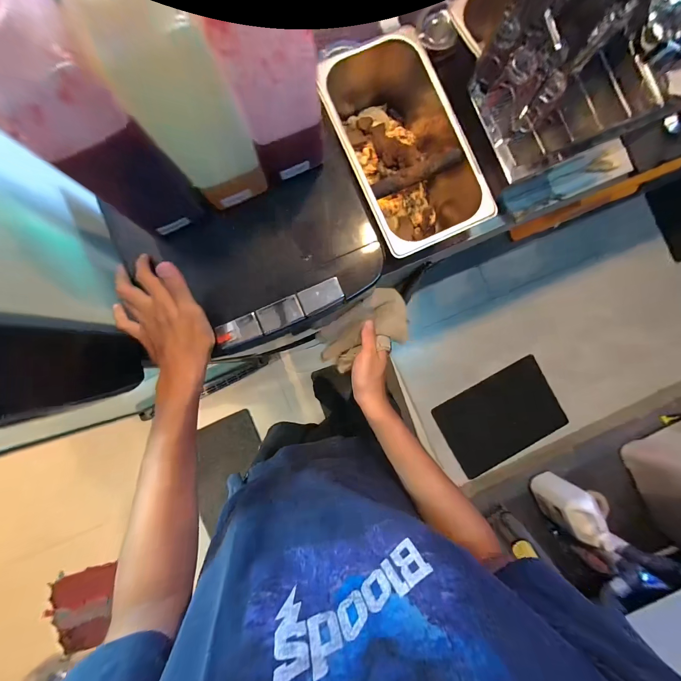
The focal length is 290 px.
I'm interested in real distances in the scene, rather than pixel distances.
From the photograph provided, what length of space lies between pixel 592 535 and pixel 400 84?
1.518 meters

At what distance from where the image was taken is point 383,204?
0.522 m

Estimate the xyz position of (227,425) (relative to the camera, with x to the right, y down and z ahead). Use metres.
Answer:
(-0.494, 0.374, 1.265)

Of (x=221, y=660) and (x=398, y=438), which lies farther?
(x=398, y=438)

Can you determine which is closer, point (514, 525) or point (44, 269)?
point (44, 269)

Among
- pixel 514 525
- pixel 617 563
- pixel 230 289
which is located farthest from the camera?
pixel 617 563

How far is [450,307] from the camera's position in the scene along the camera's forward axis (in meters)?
1.812

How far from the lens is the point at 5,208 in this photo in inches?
11.95

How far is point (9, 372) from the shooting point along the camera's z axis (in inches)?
10.61

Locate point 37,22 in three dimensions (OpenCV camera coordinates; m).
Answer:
(-0.181, -0.190, 0.172)

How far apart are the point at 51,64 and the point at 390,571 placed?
0.441 meters

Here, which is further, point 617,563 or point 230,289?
point 617,563

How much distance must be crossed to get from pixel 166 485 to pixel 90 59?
1.153 feet

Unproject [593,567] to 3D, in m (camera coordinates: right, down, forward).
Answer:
(1.077, 0.967, 1.228)

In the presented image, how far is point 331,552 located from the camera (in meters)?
0.289

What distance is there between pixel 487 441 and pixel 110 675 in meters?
1.678

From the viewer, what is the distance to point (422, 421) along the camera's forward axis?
4.733ft

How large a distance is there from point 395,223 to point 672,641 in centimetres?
146.0

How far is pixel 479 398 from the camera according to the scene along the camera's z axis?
5.139 ft

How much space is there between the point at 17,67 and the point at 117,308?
25.7 centimetres

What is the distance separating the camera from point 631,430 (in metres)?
1.363

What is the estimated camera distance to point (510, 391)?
148.8 centimetres

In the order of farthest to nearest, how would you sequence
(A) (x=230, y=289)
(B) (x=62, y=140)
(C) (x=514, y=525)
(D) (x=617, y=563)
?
(D) (x=617, y=563)
(C) (x=514, y=525)
(A) (x=230, y=289)
(B) (x=62, y=140)
